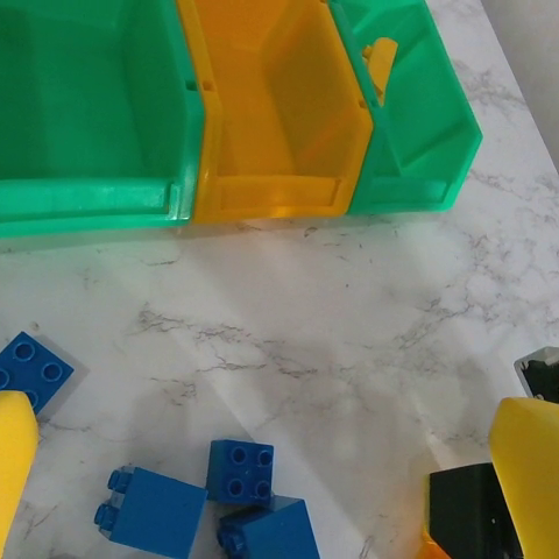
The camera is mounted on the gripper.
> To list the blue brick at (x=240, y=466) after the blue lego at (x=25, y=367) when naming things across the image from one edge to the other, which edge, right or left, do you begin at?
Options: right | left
left
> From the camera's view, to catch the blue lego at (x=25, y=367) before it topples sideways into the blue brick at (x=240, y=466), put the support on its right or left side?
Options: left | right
right
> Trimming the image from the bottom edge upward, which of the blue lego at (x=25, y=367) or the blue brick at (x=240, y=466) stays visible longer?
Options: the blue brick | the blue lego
the blue lego
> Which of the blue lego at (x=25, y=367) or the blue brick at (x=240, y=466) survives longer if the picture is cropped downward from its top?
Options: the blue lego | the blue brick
the blue brick
